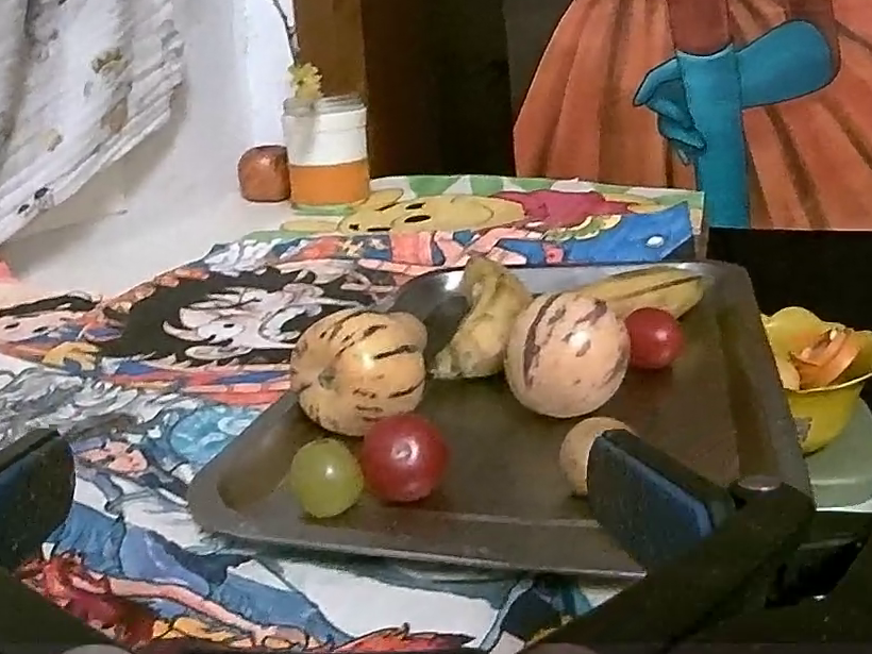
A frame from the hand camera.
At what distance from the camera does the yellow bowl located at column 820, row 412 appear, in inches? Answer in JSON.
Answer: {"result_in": 25.1}
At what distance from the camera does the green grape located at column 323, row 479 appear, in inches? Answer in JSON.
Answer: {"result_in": 10.0}
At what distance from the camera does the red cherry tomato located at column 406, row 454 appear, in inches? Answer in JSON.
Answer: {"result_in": 10.0}
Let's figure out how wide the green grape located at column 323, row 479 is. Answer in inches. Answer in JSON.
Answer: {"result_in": 0.9}
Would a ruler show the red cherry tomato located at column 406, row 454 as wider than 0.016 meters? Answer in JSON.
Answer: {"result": true}
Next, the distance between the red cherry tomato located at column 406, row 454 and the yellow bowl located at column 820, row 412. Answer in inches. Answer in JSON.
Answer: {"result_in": 23.1}
